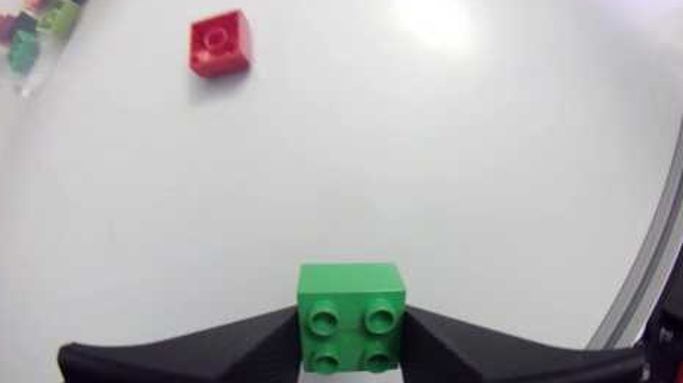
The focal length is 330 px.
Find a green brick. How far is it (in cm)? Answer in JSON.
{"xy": [350, 293], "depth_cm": 9.3}
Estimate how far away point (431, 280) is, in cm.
18.0
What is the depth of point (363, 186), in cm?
17.8
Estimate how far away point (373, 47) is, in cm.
17.4
